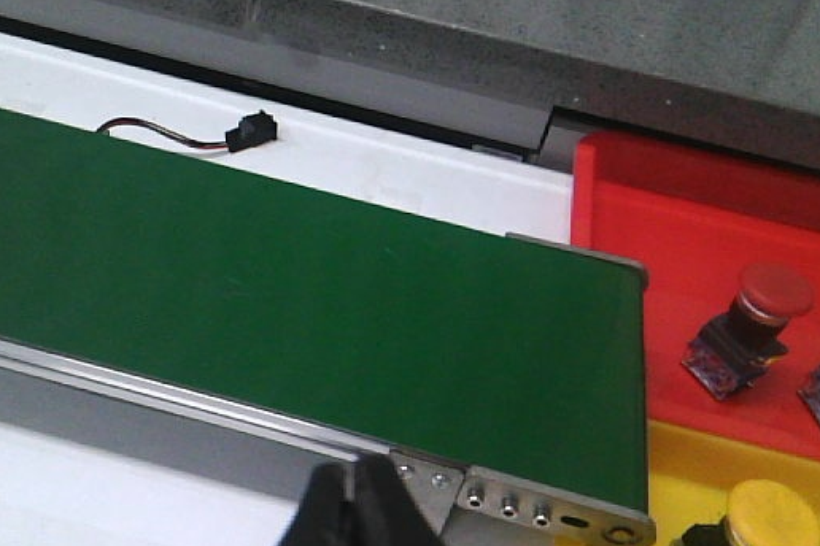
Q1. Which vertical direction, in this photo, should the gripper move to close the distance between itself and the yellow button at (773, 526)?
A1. down

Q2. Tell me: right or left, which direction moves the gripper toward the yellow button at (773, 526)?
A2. right

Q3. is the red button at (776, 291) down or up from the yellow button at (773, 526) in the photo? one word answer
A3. up

